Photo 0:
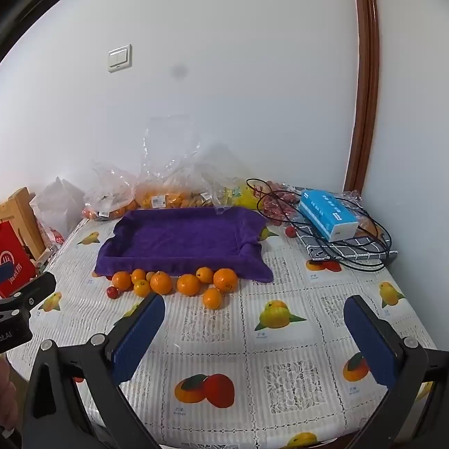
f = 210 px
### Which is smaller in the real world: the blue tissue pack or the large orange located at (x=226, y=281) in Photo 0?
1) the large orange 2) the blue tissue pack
1) the large orange

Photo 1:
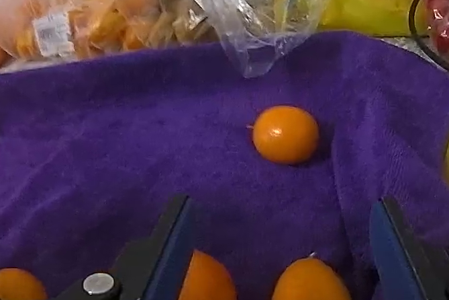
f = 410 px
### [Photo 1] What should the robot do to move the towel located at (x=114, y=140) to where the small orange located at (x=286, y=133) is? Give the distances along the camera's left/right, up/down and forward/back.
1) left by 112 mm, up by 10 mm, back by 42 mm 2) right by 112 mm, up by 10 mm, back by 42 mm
2) right by 112 mm, up by 10 mm, back by 42 mm

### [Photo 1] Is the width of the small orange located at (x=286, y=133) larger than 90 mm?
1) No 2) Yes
1) No

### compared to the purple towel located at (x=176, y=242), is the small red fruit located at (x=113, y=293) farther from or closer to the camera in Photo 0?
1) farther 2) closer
2) closer

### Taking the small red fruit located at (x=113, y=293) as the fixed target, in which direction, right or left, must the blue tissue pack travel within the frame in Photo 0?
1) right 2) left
2) left

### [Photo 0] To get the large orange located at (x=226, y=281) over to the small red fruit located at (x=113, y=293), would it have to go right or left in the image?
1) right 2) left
2) left

